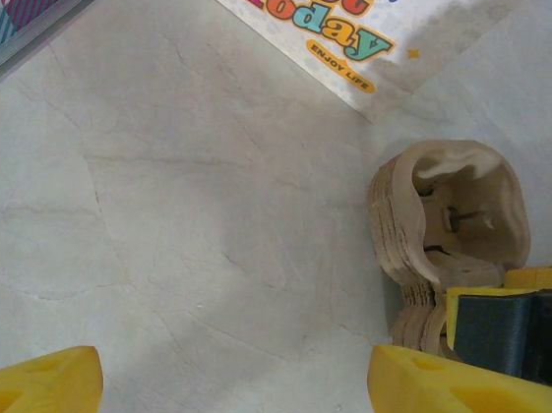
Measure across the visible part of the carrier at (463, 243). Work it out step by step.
Actual size: about 11.4 cm
Edges: (379, 261), (529, 230)
Apparent size = sqrt((529 - 379)^2 + (261 - 230)^2) = 153 px
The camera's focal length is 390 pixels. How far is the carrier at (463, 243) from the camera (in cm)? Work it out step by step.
Distance from the camera = focal length * actual size / apparent size = 390 * 11.4 / 153 = 29.1 cm
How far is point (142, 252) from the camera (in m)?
0.303
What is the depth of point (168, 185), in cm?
31.9
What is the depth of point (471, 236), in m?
0.314
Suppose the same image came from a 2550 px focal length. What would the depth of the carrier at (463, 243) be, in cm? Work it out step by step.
Distance from the camera = focal length * actual size / apparent size = 2550 * 11.4 / 153 = 190.0 cm
